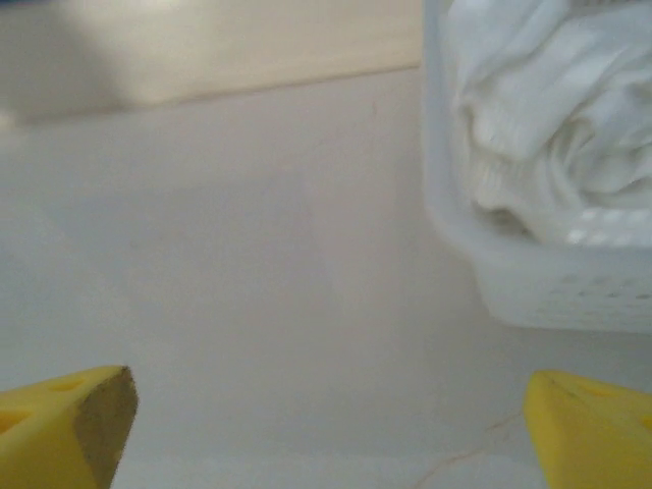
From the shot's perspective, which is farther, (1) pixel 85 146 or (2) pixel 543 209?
(1) pixel 85 146

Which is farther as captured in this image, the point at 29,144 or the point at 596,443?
the point at 29,144

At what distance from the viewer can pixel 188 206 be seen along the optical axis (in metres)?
0.341

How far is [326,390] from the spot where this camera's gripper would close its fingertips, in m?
0.131

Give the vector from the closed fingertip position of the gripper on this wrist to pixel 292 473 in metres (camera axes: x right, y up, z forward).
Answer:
(-0.016, -0.077, 0.099)

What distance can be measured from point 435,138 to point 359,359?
0.410ft

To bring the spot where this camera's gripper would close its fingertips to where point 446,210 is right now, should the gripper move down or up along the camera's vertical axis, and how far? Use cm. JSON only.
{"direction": "up", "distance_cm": 4.6}

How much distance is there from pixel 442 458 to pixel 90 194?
371mm

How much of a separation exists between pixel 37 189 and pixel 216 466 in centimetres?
35.0

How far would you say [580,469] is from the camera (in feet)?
0.248

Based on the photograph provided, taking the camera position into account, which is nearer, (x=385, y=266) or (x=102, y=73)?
(x=385, y=266)

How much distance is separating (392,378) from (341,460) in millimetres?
49

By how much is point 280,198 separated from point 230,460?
195 mm

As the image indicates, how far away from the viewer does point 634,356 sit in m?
0.200

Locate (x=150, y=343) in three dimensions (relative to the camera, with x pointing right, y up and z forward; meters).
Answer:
(-0.112, -0.064, 0.256)

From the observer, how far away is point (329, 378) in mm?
221

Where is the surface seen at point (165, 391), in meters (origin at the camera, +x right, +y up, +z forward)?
(-0.092, -0.086, 0.232)

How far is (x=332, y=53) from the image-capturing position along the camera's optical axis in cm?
42.6

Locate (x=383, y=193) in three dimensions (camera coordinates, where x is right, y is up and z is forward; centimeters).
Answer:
(4.6, 4.0, 31.1)

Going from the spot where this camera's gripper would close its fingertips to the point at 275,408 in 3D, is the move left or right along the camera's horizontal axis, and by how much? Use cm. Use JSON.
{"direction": "left", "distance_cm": 2.7}

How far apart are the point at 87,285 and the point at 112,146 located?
197 mm

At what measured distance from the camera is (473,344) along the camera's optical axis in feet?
0.718

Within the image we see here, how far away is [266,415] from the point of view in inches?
8.40

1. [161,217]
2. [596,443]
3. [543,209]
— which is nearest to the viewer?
[596,443]

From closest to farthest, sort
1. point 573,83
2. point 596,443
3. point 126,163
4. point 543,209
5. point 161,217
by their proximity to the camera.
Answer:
point 596,443 < point 573,83 < point 543,209 < point 161,217 < point 126,163

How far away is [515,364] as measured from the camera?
8.20 inches

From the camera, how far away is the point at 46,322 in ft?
0.927
